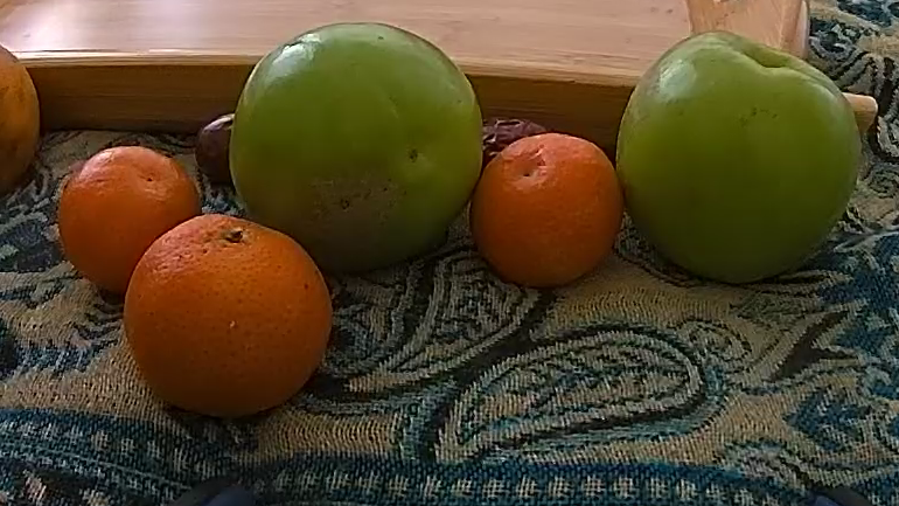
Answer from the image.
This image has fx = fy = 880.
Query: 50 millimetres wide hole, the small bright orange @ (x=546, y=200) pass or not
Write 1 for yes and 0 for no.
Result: 1
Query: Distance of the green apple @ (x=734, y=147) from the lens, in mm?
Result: 178 millimetres.
